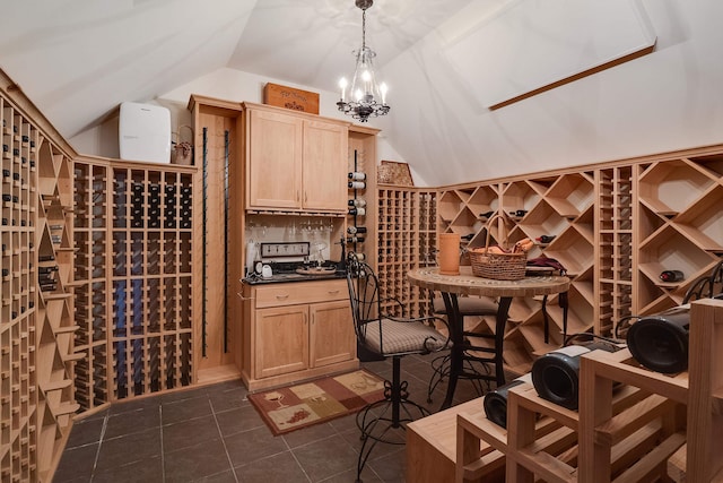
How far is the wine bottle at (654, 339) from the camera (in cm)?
69.9
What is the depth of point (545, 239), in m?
3.039
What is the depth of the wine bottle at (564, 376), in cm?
84.5
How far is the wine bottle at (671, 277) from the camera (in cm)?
231.2
